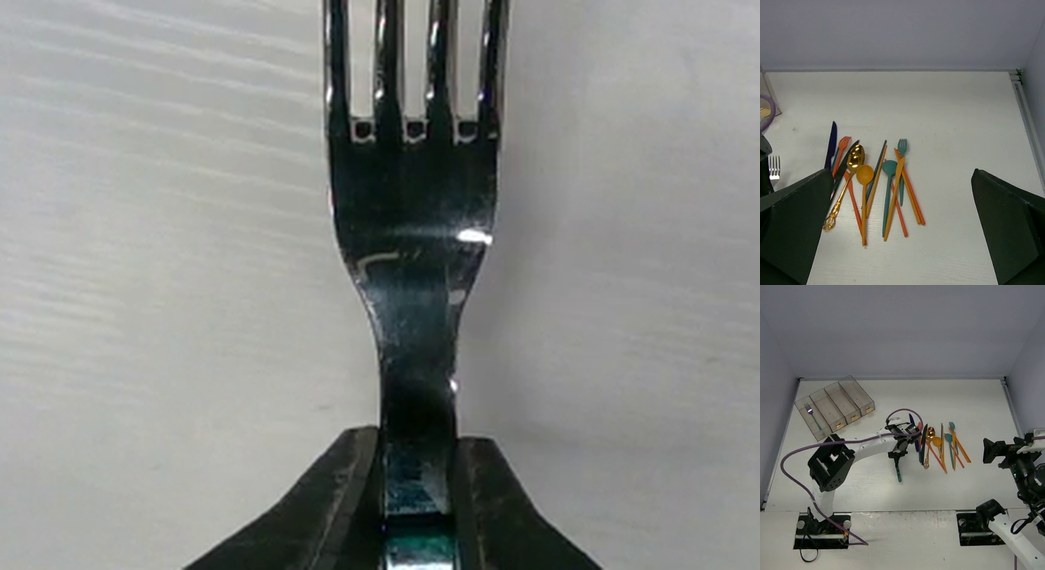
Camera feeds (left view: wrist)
Query: In terms of distance to the camera, which is greater: point (353, 305) or the dark metal fork seen at (415, 191)?
Result: Point (353, 305)
Query: For this image, determine the depth of point (333, 308).
Result: Roughly 0.164 m
Query: Which is further off, point (488, 104) or point (600, 293)?
Result: Point (600, 293)
Query: Please compare point (64, 145) and point (415, 325) and say which is nearer to the camera.
Result: Point (415, 325)
Query: What's the depth to point (664, 271)?
Result: Roughly 0.154 m
